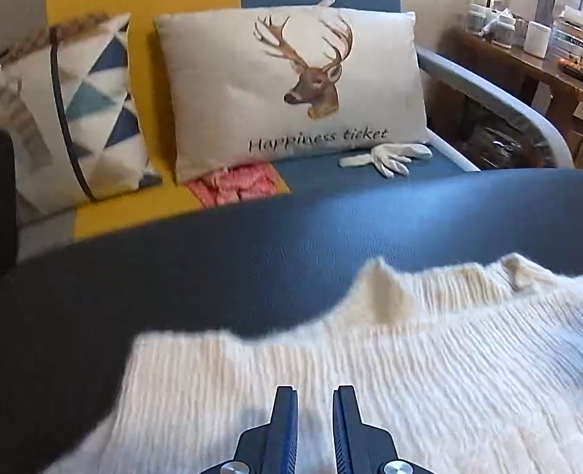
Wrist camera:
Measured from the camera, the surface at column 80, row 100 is 511 mm away.
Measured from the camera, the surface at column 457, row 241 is 242 mm away.
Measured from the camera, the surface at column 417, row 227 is 253 mm away.
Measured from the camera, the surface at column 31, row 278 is 224 mm away.
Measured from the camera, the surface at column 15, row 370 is 168 mm away.
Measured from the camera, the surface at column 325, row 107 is 647 mm away.
